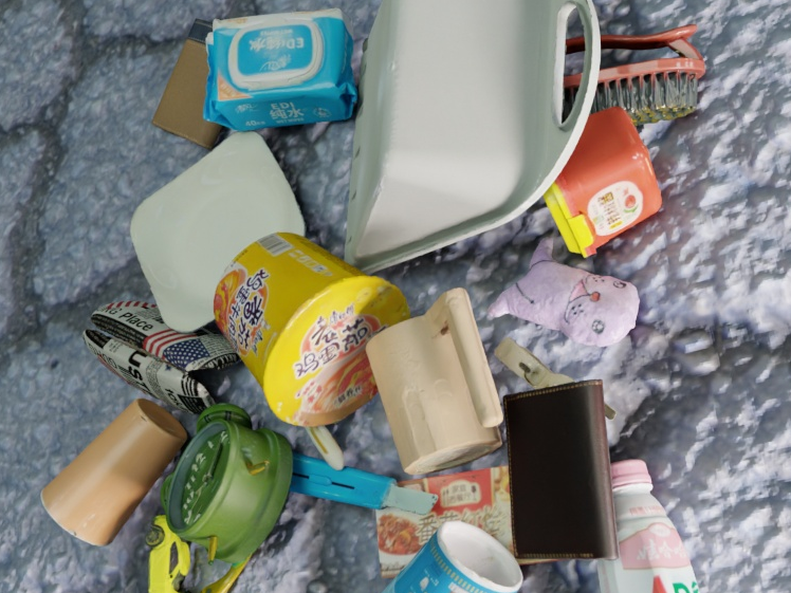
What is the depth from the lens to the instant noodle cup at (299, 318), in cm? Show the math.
Edge pixels: (213, 304), (377, 390)
Actual span parallel to the image plane ≈ 15.1 cm
Span in pixels = √((377 - 213)² + (390 - 304)²) = 185 px
Focal length ≈ 970 px
Depth = focal length × actual span / span in pixels = 970 × 15.1 / 185 = 79.2 cm
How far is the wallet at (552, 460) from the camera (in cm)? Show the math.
Edge pixels: (552, 386), (566, 560)
Actual span parallel to the image plane ≈ 12.3 cm
Span in pixels = √((566 - 552)² + (560 - 386)²) = 175 px
Depth = focal length × actual span / span in pixels = 970 × 12.3 / 175 = 68.2 cm
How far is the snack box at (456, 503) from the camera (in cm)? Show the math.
Edge pixels: (376, 533), (511, 508)
Actual span parallel to the image plane ≈ 10.6 cm
Span in pixels = √((511 - 376)² + (533 - 508)²) = 137 px
Depth = focal length × actual span / span in pixels = 970 × 10.6 / 137 = 75.1 cm
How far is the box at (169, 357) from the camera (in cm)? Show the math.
Edge pixels: (82, 335), (215, 402)
Actual span parallel to the image plane ≈ 13.8 cm
Span in pixels = √((215 - 82)² + (402 - 335)²) = 149 px
Depth = focal length × actual span / span in pixels = 970 × 13.8 / 149 = 89.8 cm
